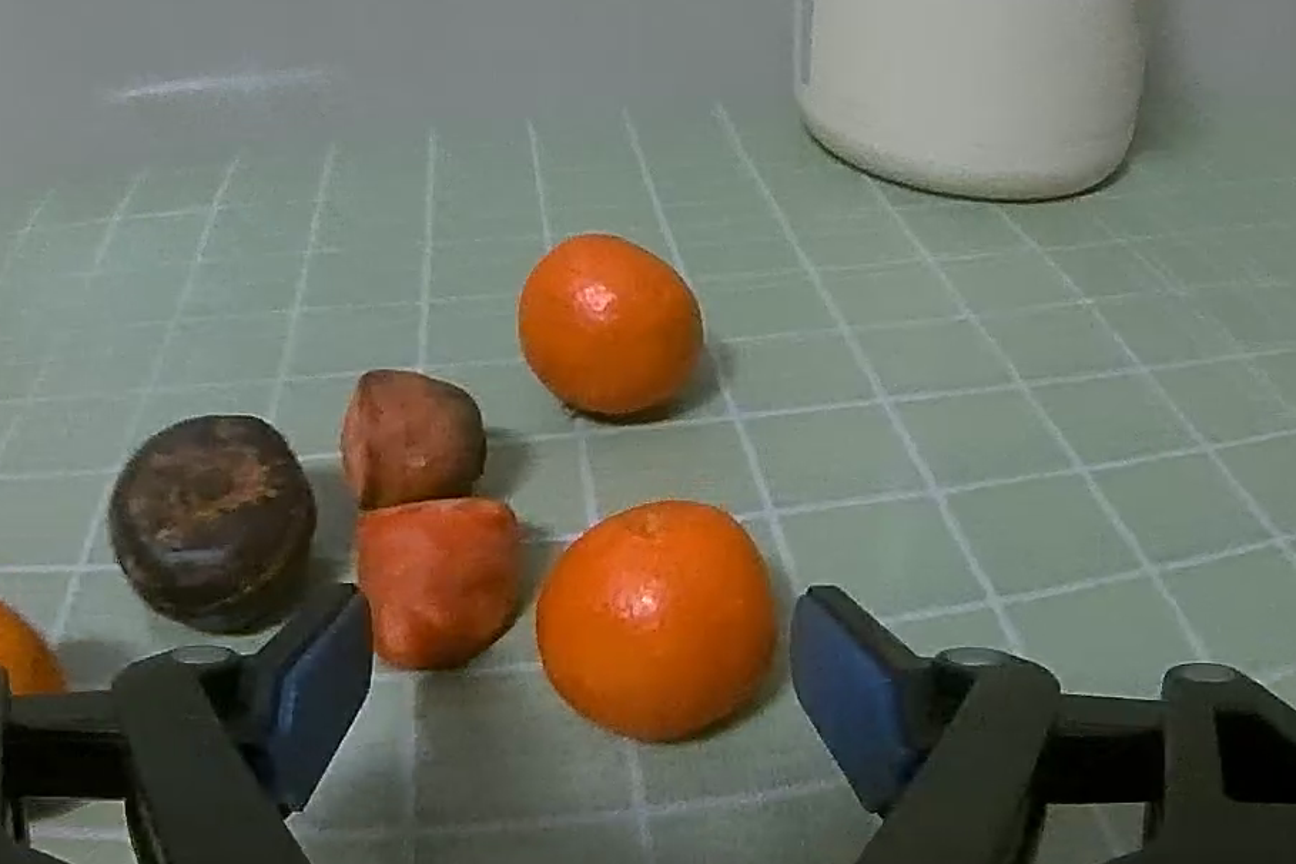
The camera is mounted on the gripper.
[request] When the small orange at (657, 603) is moved to the dark brown wrinkled fruit at (214, 501), does it go right or left in the photo?
[reply] left
[request] In terms of width, is the small orange at (657, 603) smaller than 9 cm? Write 1 for yes and 0 for no.
[reply] 1
